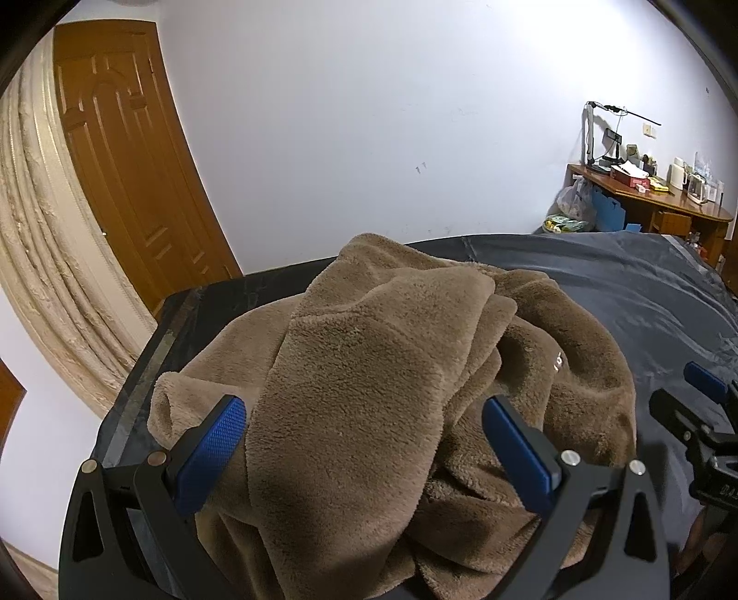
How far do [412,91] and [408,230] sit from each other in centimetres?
82.5

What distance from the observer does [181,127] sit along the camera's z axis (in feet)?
3.73

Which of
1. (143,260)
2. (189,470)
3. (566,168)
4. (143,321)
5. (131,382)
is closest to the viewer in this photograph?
(189,470)

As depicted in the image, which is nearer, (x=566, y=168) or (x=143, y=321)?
(x=143, y=321)

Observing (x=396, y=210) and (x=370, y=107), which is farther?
(x=396, y=210)

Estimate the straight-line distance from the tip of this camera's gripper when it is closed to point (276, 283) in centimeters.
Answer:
40.1

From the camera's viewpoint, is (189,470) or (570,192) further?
(570,192)

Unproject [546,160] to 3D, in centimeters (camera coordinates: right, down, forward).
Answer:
(110.5, -94.2, 125.9)

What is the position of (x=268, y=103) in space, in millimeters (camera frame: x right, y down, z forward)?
(-509, -1140, 1136)

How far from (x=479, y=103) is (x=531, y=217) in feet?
2.58

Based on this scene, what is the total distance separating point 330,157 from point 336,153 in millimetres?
39

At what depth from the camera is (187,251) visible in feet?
4.54

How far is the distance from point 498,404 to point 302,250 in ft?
5.69

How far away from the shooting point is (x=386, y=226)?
160.9 centimetres

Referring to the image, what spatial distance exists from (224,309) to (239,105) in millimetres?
1389

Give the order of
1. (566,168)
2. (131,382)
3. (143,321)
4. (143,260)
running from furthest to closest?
(566,168)
(143,260)
(143,321)
(131,382)

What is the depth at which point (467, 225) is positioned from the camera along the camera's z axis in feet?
5.19

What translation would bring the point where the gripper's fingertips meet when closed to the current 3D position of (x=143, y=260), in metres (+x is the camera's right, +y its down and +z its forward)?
(-1.072, -0.311, 0.929)

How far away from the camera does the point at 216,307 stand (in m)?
0.48

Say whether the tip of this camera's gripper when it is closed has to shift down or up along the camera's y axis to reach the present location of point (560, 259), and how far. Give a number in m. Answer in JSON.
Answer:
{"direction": "up", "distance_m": 0.124}

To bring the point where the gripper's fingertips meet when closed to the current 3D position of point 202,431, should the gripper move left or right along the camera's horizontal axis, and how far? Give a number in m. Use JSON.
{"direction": "left", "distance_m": 0.058}

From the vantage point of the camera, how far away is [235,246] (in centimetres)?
170.4

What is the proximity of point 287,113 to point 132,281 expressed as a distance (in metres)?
1.15

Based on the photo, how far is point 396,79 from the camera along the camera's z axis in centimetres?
106.2

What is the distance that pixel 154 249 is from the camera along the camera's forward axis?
113.0cm

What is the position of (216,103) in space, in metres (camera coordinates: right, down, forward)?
(-0.829, -1.199, 1.096)

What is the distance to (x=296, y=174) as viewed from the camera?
141.3cm
